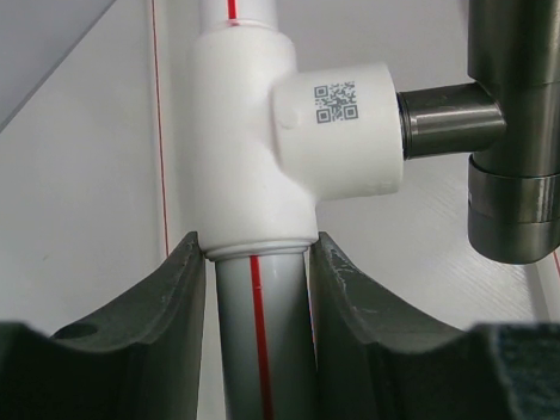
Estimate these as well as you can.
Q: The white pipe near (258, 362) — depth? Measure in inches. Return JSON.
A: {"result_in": 5}
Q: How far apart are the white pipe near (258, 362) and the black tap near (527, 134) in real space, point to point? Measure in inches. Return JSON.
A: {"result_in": 4}
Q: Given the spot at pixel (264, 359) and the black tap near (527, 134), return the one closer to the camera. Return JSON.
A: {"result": "spot at pixel (264, 359)"}
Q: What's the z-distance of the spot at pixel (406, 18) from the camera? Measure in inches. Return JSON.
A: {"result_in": 20}
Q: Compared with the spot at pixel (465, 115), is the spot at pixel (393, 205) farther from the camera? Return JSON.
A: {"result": true}
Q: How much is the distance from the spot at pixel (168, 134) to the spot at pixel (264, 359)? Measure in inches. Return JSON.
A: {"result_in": 18}
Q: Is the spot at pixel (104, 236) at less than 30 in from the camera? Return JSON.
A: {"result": true}
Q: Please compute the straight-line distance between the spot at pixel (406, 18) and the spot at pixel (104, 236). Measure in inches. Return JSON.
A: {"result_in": 17}
